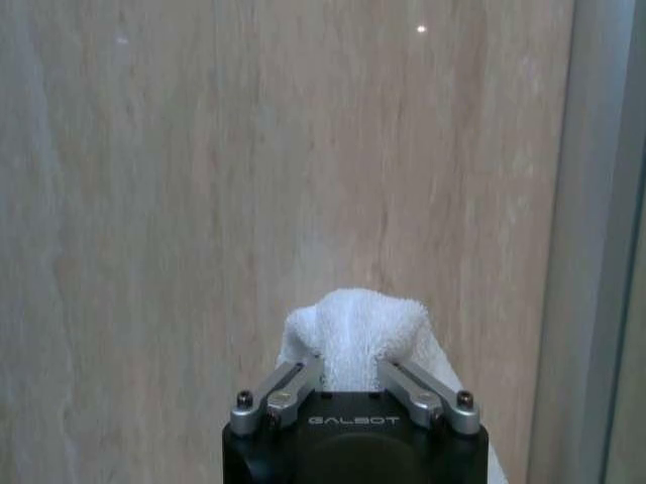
Which is closest to the camera between pixel (302, 433) and the towel at pixel (356, 327)?
Answer:
Pixel (302, 433), by the look of it.
Which is closest to the camera between pixel (335, 220) and pixel (382, 317)?
Answer:
Pixel (382, 317), by the look of it.
Quick one: depth of pixel (13, 117)? In millimeters, please.
Answer:
The camera is 187 mm from pixel (13, 117).
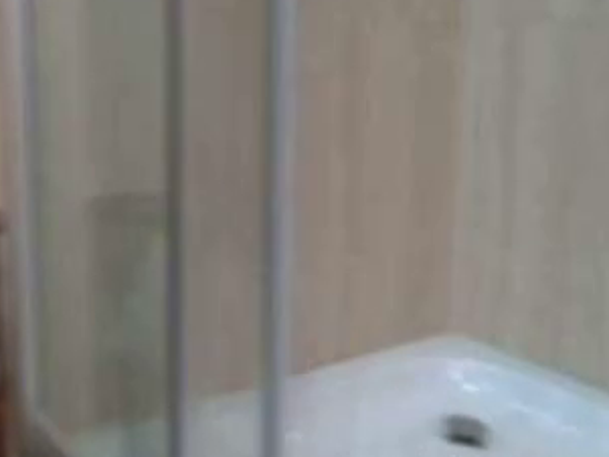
Which is closest to the camera between pixel (49, 25) and pixel (211, 381)?
Answer:
Pixel (211, 381), by the look of it.
Which is closest to the camera between pixel (577, 47) and pixel (35, 57)?
Answer:
Pixel (35, 57), by the look of it.
Quick one: depth of pixel (349, 344)? In millimeters, please.
Answer:
The camera is 1147 mm from pixel (349, 344).
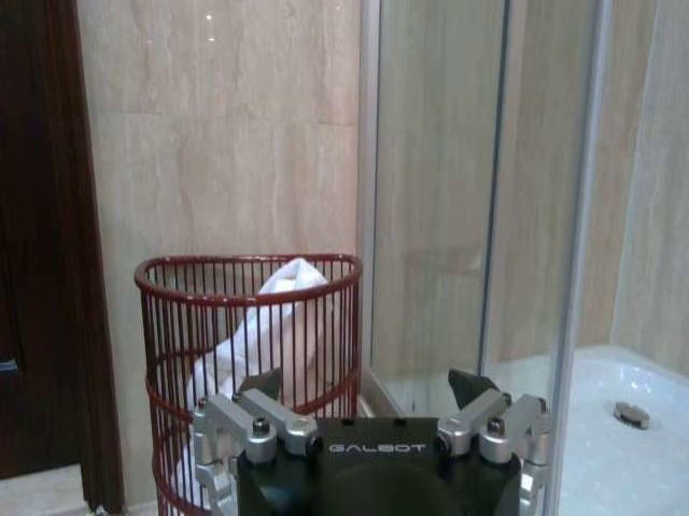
Which is closest to the camera between pixel (491, 119) and the towel at pixel (258, 324)?
Answer:
Pixel (491, 119), by the look of it.
Which is closest to the camera between pixel (531, 31) and pixel (457, 314)?
Answer:
Pixel (531, 31), by the look of it.
Quick one: depth of pixel (138, 435)? In millimeters, please.
Answer:
The camera is 685 mm from pixel (138, 435).
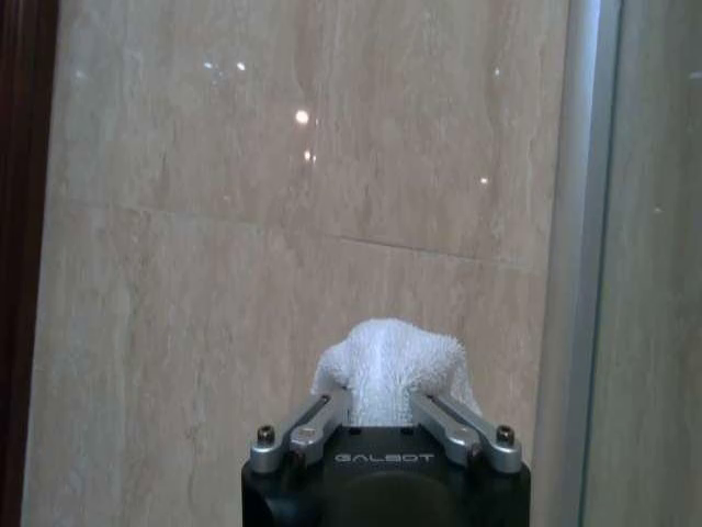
Which is closest to the camera between pixel (400, 271) and the towel at pixel (393, 367)?
Answer:
The towel at pixel (393, 367), by the look of it.
Which is closest to the camera between pixel (364, 417) and pixel (33, 414)?
Answer:
Pixel (364, 417), by the look of it.
Quick one: depth of pixel (15, 146)? In millimeters, please.
Answer:
The camera is 313 mm from pixel (15, 146).
